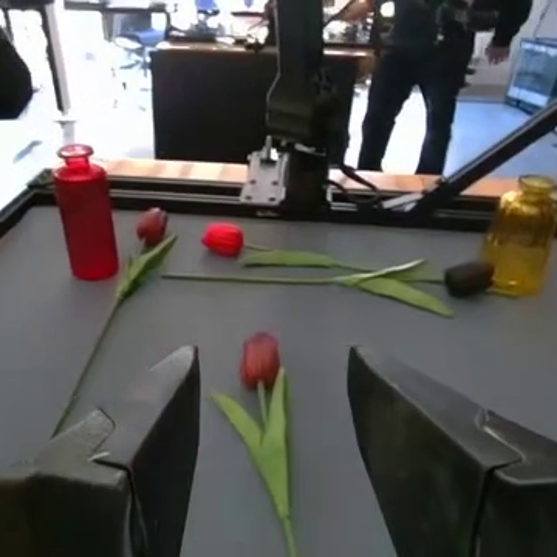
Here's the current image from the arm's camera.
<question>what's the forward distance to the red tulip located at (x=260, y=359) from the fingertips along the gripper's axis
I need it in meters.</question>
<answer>about 0.248 m</answer>
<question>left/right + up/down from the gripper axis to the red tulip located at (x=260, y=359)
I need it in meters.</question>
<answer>right: 0.014 m, down: 0.133 m</answer>
